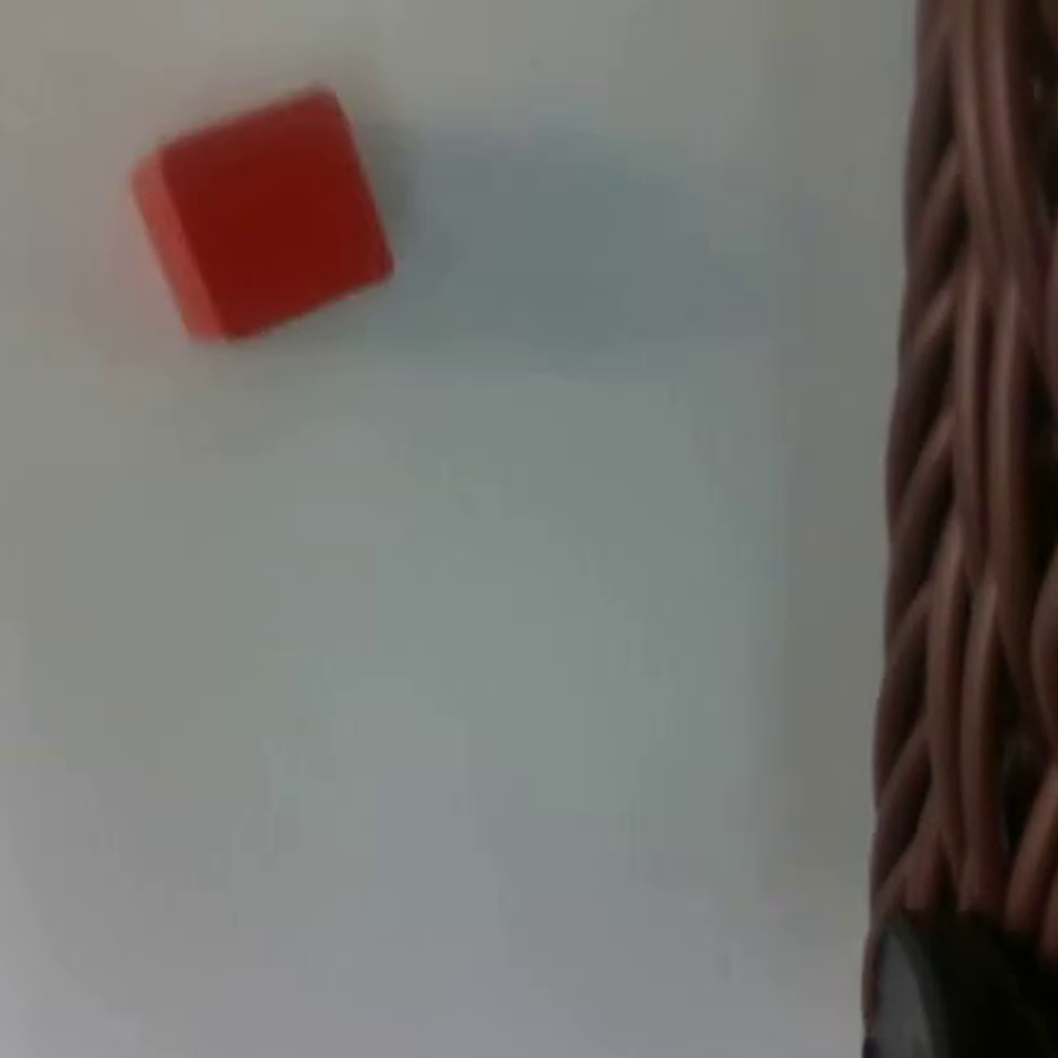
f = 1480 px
1. Set the gripper width for the red block at (255, 204): how wide is it?
[A] 1.3in
[B] 2.6in
[A]
2. How far is the red block at (255, 204) from me, looking through this camera?
[A] 4.1in
[B] 8.7in
[B]
